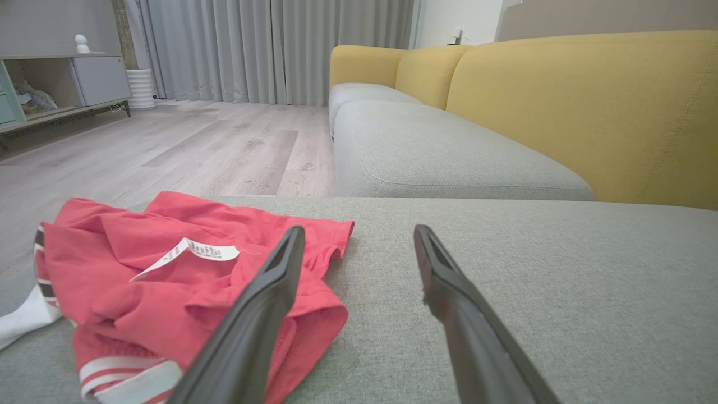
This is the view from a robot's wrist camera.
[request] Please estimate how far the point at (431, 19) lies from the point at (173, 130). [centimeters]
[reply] 240.8 centimeters
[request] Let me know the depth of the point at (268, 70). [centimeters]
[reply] 311.9 centimeters
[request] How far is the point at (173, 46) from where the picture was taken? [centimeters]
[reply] 288.1 centimeters
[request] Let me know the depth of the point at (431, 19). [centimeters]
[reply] 248.2 centimeters
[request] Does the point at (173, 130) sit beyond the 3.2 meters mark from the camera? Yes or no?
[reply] no
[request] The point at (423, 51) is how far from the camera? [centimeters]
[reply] 191.4 centimeters
